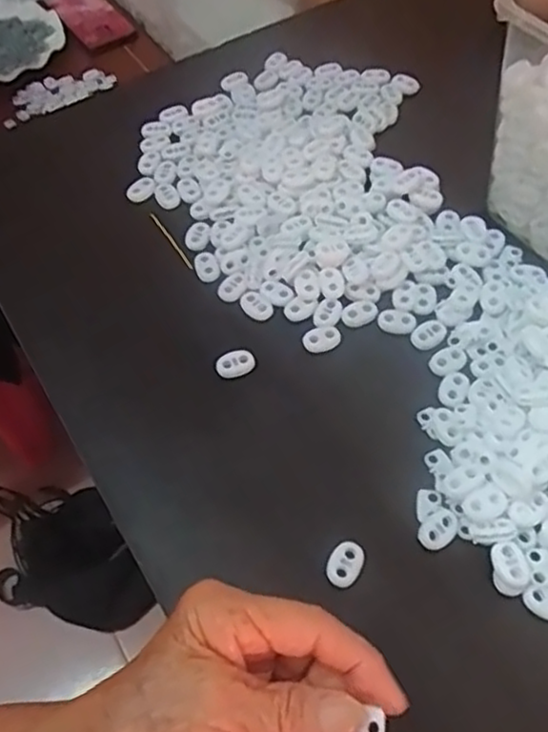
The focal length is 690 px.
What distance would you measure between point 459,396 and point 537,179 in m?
0.139

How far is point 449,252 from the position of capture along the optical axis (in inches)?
17.40

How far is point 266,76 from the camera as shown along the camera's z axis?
54.9 cm

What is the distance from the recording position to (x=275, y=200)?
46.3 centimetres

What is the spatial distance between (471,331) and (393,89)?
234 millimetres

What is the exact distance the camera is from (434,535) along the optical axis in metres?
0.349

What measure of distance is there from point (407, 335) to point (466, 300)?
0.041m

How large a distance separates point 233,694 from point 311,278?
25.2 centimetres

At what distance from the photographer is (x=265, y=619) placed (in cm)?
26.6

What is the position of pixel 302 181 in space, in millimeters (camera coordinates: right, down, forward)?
(19, -126, 470)

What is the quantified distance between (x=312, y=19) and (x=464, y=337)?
0.380m

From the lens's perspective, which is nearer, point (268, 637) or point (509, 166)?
point (268, 637)

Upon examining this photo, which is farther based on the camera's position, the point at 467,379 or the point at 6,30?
the point at 6,30

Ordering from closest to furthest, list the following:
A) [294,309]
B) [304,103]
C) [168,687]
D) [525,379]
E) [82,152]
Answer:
1. [168,687]
2. [525,379]
3. [294,309]
4. [304,103]
5. [82,152]

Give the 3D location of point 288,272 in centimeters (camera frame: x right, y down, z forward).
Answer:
(0.9, -5.9, 43.3)

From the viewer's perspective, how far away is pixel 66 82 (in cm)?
94.5

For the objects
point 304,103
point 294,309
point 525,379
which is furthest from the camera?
point 304,103

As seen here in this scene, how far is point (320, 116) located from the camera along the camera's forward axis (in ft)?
1.700

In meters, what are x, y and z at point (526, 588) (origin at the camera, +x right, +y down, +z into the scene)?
(0.119, 0.105, 0.332)

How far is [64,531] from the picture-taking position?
1.106 m

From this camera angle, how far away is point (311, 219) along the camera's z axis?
1.486ft

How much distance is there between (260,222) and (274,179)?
1.44 inches

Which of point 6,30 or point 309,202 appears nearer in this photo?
point 309,202
